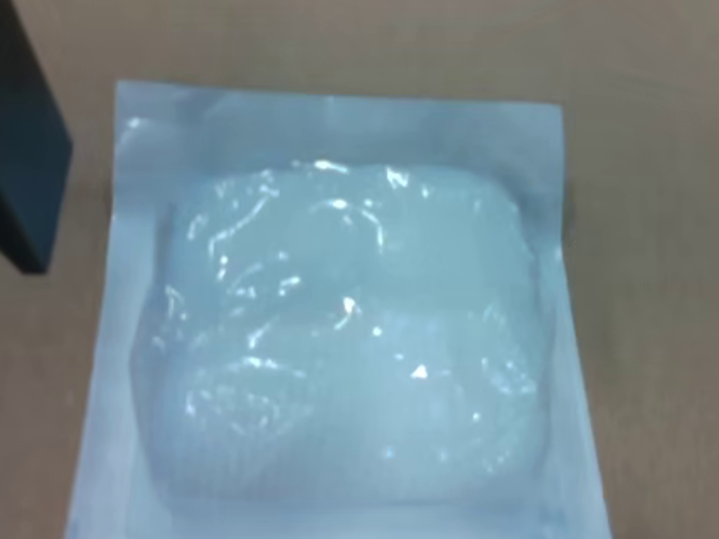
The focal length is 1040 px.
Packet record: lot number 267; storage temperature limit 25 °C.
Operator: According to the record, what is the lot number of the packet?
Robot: 267
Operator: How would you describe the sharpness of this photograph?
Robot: The photograph is noticeably blurry, with soft edges and little fine detail.
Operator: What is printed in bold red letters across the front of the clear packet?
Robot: Nothing; no red lettering is visible on it.
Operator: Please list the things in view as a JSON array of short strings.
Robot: ["sealed packet with pale contents", "dark object at the left edge", "brown surface"]
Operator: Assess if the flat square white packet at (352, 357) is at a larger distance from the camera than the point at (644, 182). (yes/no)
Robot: No.
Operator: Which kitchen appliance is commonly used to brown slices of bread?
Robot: A toaster
